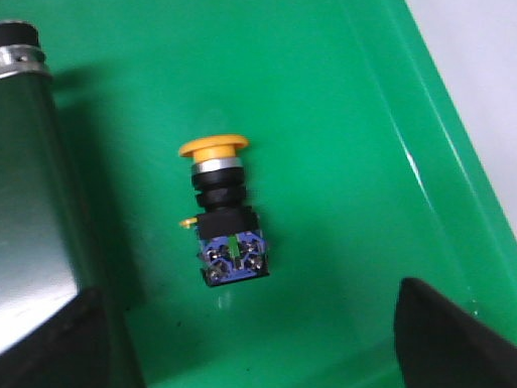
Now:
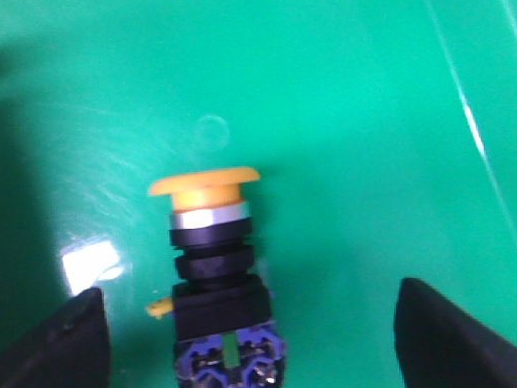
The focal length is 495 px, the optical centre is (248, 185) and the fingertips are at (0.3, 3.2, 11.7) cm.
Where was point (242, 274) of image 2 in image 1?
[239, 202]
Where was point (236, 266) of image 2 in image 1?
[235, 195]
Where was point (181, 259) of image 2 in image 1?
[200, 195]
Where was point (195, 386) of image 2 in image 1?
[212, 268]
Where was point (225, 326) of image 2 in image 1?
[229, 230]
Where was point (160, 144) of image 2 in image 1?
[184, 128]
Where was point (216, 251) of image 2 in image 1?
[222, 185]
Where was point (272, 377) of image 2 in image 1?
[259, 264]
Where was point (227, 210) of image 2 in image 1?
[228, 160]
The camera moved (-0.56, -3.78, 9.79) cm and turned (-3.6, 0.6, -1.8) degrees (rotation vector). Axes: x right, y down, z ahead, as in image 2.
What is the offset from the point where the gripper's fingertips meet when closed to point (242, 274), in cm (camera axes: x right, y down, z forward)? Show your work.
Match in image 1: (239, 202)
Lens distortion: small
Corrected for the turn = (239, 202) rotated by (3.6, -0.6, 1.8) degrees = (234, 171)
Shift in y = 171 - 274 = -103 px
Pixels from centre = 171 - 185 = -14 px
Depth = (focal length × move down - pixels from centre × move ahead) / shift = (495 × (-3.78) - (-14) × 9.79) / (-103) = (-1871.1 - (-137.06)) / (-103) = -1734.04 / (-103) = 16.8 cm
Right of the camera = (x - centre x) × depth / focal length = (242 - 248) × 16.8 / 495 = -0.2 cm
Down from the camera = (y - centre y) × depth / focal length = (274 - 185) × 16.8 / 495 = 3.0 cm
From the fingertips = (right, down, depth) - fingertips = (-0.2, 3.0, 16.8) - (0.3, 3.2, 11.7) = (-0.5, -0.2, 5.1) cm
Between the fingers? no
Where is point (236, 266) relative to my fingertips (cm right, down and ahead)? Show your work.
Match in image 1: (235, 195)
Lens distortion: small
Corrected for the turn = (235, 195) rotated by (3.6, -0.6, 1.8) degrees = (230, 163)
Shift in y = 163 - 266 = -103 px
Pixels from centre = 163 - 185 = -22 px
Depth = (focal length × move down - pixels from centre × move ahead) / shift = (495 × (-3.78) - (-22) × 9.79) / (-103) = (-1871.1 - (-215.38)) / (-103) = -1655.72 / (-103) = 16.1 cm
Right of the camera = (x - centre x) × depth / focal length = (236 - 248) × 16.1 / 495 = -0.4 cm
Down from the camera = (y - centre y) × depth / focal length = (266 - 185) × 16.1 / 495 = 2.6 cm
From the fingertips = (right, down, depth) - fingertips = (-0.4, 2.6, 16.1) - (0.3, 3.2, 11.7) = (-0.7, -0.6, 4.4) cm
Between the fingers? no
